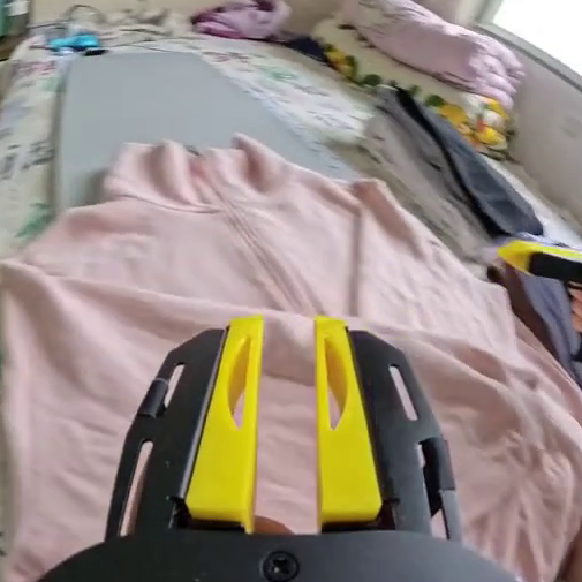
If I drew a straight line from the point at x=572, y=395 to the point at x=498, y=135, how long would it be? Answer in cm. No need to be exact. Digits only.
=> 139
distance from the point at x=91, y=241 to the point at x=158, y=116? Answer in cm. No need to be exact. Digits only.
=> 42
The point at x=120, y=421 or the point at x=285, y=36: which one is farther away from the camera?
=> point at x=285, y=36
What is the depth value of the point at x=572, y=395? Answer in cm. No need to be exact. Digits only.
=> 39
farther from camera: the point at x=498, y=135 or the point at x=60, y=60?
=> point at x=498, y=135
The point at x=158, y=116 vs the point at x=91, y=241: is the first one nearer the camera? (yes/no)
=> no
Estimate the distance that separates the point at x=60, y=60 and the point at x=120, y=421. Answer in cm. No need to be exact. Digits only.
=> 130
